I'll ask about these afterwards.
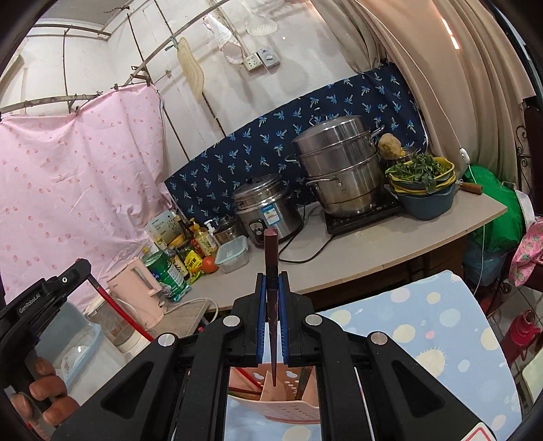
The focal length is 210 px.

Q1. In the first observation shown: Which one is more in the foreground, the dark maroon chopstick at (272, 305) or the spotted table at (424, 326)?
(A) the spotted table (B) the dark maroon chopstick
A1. (B)

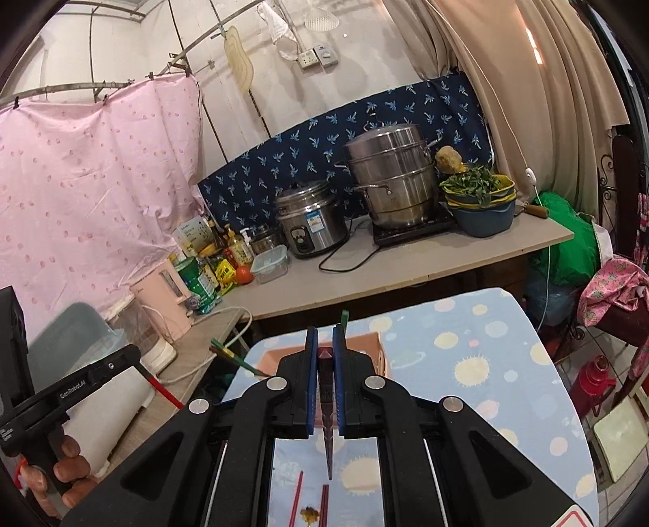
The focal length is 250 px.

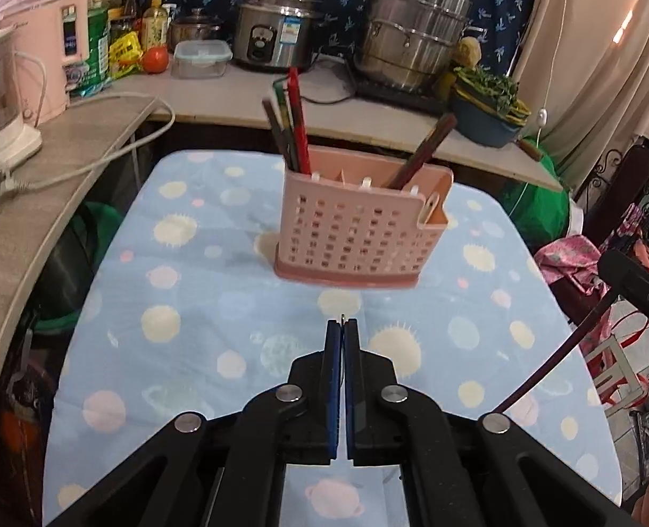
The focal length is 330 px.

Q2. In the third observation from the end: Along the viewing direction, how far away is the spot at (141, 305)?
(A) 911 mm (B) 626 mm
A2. (B)

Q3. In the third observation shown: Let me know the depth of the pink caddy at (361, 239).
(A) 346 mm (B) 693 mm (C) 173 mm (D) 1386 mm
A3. (A)

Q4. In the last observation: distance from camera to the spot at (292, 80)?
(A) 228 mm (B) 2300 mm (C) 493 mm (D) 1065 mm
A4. (A)

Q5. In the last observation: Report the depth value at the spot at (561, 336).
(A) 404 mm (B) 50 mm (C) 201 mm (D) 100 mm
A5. (A)

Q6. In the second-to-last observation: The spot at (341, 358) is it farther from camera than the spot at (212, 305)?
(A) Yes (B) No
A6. (B)

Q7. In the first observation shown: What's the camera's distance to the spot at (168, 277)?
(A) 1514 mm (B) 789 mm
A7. (B)

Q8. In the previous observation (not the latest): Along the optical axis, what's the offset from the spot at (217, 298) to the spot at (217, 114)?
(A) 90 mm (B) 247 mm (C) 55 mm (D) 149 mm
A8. (D)

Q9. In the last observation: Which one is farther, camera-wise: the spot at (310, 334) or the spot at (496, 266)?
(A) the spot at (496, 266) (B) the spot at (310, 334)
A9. (A)

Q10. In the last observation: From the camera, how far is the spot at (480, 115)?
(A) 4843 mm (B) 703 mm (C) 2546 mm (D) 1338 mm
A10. (B)

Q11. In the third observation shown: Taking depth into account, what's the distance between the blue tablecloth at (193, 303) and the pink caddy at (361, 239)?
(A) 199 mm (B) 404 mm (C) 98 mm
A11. (A)

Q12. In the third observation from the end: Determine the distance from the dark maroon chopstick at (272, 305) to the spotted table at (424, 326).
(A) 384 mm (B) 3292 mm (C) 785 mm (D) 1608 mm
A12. (A)

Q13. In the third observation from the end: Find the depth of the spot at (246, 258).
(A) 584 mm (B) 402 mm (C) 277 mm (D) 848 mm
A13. (D)

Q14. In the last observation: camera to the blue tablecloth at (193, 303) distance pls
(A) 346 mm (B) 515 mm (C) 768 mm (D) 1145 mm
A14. (A)

